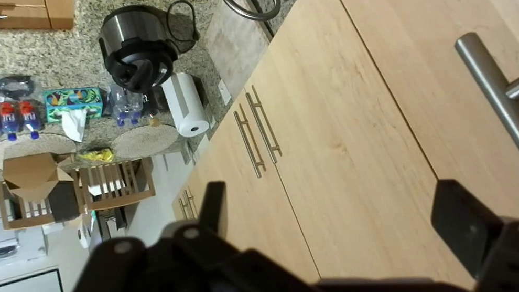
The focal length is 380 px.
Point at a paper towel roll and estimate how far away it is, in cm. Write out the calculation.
Location: (183, 99)
Endpoints: (170, 109), (199, 99)
Span in pixels = √((199 - 170)² + (109 - 99)²) = 31 px
Real span ≈ 14.1 cm
Distance = focal length × real span / span in pixels = 380 × 14.1 / 31 = 172.8 cm
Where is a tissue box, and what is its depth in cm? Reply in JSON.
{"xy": [64, 99], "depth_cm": 165.7}
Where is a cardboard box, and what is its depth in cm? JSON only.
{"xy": [34, 173], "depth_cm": 183.6}
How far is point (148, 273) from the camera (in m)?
0.108
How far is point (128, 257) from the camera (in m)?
0.102
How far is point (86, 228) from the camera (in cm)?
361.3
